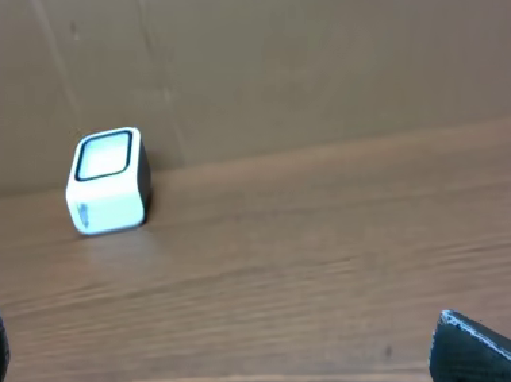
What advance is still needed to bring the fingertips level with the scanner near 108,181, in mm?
392 millimetres
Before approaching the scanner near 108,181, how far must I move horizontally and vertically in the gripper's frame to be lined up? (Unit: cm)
12.9 centimetres to the left, 15.1 centimetres down
